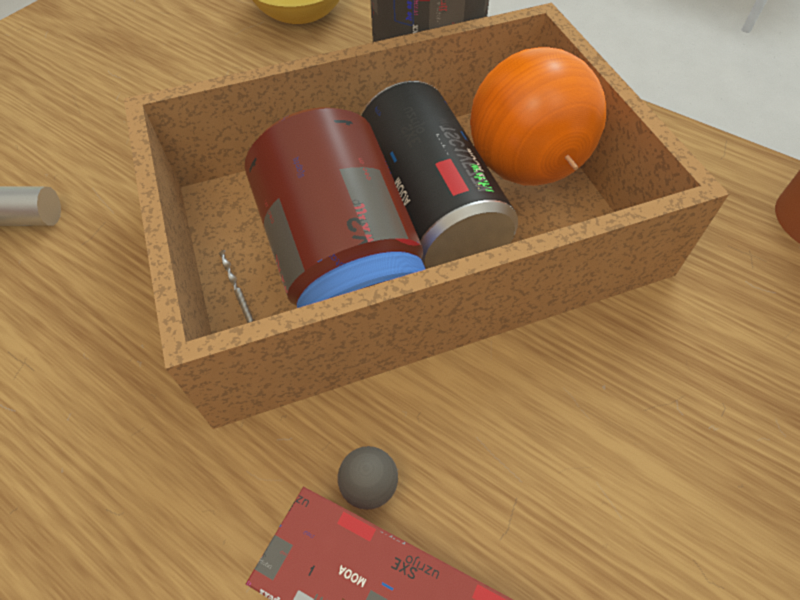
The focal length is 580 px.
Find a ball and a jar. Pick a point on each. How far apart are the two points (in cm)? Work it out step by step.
Ball: at (367, 477), depth ≈ 27.5 cm
Jar: at (330, 206), depth ≈ 28.9 cm
Offset across the image ≈ 13.3 cm
Depth offset = 28.9 - 27.5 = 1.4 cm
Total distance = √(offset across the image² + depth offset²) = √(13.3² + 1.4²) = 13.4 cm
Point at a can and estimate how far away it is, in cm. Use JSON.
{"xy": [439, 174], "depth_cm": 33.2}
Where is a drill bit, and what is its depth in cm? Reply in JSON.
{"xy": [237, 290], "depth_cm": 36.2}
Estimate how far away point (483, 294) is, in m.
0.305
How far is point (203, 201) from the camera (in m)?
0.411
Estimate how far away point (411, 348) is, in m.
0.326
